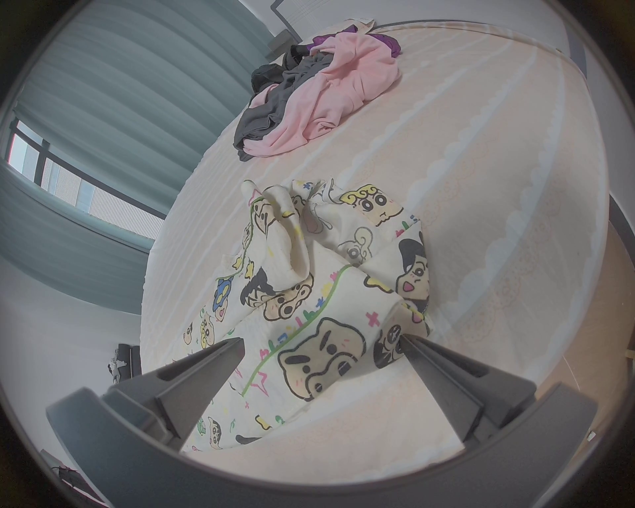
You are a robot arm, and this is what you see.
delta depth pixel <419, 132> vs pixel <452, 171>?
The gap is 27 mm.
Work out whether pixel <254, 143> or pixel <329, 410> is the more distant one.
Pixel <254, 143> is further.
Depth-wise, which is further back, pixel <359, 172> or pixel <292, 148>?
Pixel <292, 148> is the more distant one.
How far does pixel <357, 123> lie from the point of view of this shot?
194 mm, roughly.
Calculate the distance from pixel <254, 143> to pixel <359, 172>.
It's about 262 mm.
